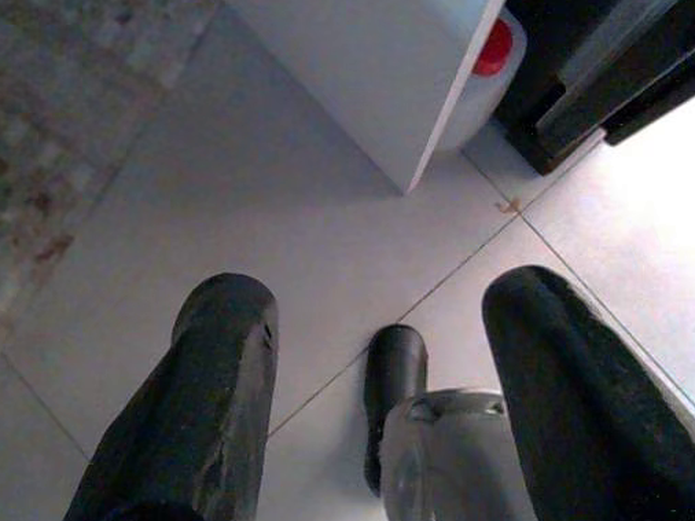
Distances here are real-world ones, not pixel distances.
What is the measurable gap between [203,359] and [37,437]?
2.309ft

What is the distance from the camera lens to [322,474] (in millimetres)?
623

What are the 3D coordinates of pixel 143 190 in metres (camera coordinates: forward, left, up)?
(0.666, 0.244, 0.084)

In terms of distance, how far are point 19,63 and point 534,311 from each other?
2.547ft

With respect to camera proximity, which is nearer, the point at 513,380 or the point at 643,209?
the point at 513,380

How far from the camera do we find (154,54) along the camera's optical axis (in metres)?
0.676

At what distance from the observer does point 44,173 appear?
2.196ft

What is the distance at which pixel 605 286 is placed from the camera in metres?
0.626

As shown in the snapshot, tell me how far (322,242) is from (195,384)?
576mm

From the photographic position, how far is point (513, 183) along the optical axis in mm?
639

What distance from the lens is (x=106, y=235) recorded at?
66.4 cm

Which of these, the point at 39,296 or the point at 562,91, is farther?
the point at 39,296

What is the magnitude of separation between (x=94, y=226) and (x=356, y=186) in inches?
12.46

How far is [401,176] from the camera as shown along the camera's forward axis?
585 mm

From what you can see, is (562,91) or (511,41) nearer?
(511,41)

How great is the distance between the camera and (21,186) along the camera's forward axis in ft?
2.194

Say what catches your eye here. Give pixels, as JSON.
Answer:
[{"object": "jug", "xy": [491, 54]}]

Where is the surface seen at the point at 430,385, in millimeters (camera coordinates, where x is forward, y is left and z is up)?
(626, -93, -140)
